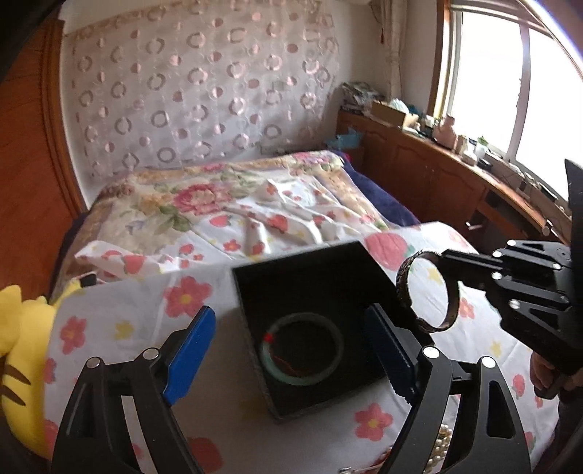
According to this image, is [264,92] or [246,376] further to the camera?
[264,92]

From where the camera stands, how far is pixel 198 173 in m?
1.076

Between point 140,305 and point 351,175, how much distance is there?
3.688 feet

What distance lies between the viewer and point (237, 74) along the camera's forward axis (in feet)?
4.391

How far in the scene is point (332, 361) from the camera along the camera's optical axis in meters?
0.179

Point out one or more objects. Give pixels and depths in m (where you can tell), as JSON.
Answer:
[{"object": "yellow plush toy", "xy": [22, 350]}, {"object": "green jade bangle", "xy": [271, 366]}, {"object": "pearl string", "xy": [442, 448]}, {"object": "open black box", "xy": [313, 276], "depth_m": 0.215}, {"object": "floral sheet", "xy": [190, 298], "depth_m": 0.221}, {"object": "wooden cabinet", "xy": [418, 171], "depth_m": 1.277}]

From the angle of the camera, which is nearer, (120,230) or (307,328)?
(307,328)

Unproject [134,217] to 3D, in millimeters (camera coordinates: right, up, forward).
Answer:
(-628, 121, 733)

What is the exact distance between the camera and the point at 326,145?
179.2cm

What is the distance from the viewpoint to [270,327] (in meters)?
0.196

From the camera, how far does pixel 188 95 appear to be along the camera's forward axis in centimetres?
130.6

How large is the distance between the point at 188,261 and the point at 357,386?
563 millimetres

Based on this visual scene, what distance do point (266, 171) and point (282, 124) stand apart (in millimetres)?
961

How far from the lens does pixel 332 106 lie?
70.74 inches

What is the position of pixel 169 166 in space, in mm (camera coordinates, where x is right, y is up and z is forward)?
(-1044, 695, 1628)

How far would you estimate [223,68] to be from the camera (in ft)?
4.146

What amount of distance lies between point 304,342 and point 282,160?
1154 mm

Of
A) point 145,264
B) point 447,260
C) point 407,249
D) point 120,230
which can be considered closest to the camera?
point 447,260
